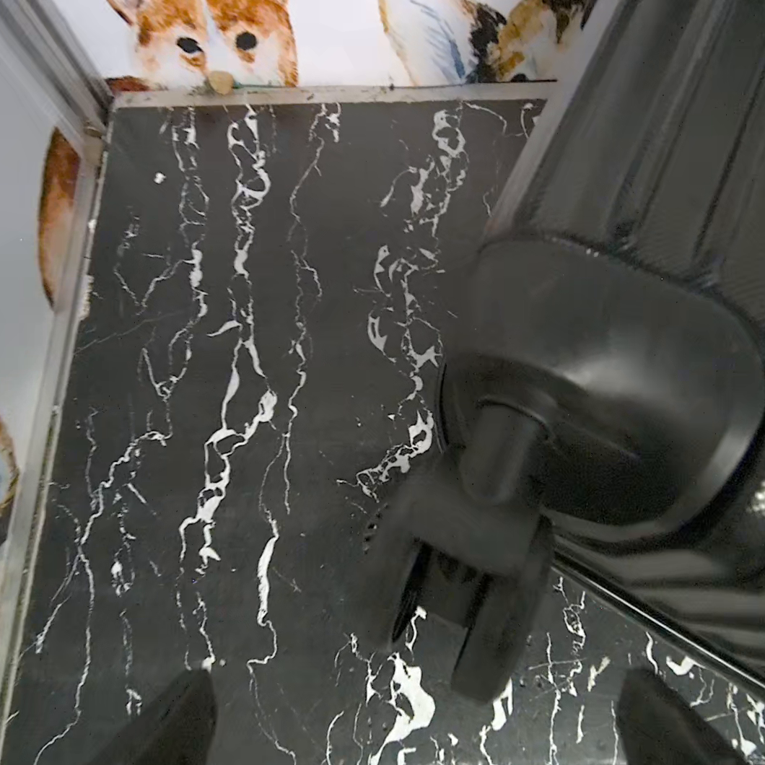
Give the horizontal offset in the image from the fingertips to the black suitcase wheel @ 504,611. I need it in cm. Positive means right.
2.0
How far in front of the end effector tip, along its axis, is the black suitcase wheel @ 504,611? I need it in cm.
2.2
